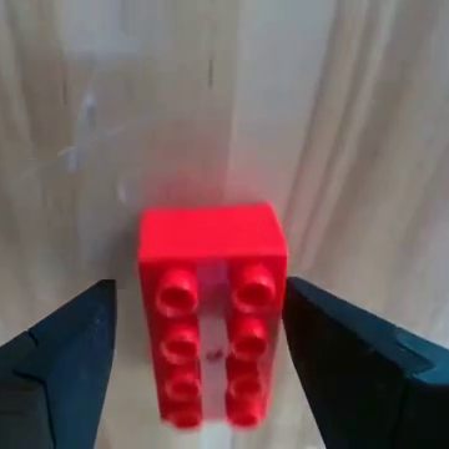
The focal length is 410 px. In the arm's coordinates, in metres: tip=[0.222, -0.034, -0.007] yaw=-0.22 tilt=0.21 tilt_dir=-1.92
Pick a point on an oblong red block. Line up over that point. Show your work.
Oblong red block: pixel (210, 313)
Going straight down, the gripper lands at: (204, 295)
Offset right in the image ≈ 0.001 m
Offset up in the image ≈ 0.006 m, ignoring height (the point only appears below the landing spot because of the viewpoint)
Image right, in the arm's axes = (cos(yaw), sin(yaw)) = (cos(-0.22), sin(-0.22)) = (0.976, -0.218)
Image up, in the arm's axes = (-sin(yaw), cos(yaw)) = (0.218, 0.976)
Move = offset right * image right + offset up * image up = 0.001 * (0.976, -0.218) + 0.006 * (0.218, 0.976) = (0.002, 0.006) m
New position = tip + move = (0.222, -0.034) + (0.002, 0.006) = (0.224, -0.028) m
Distance to move = sqrt(0.002^2 + 0.006^2) = 0.006 m
Lined up before moving (within 0.02 m)? 0.006 < 0.02, so yes
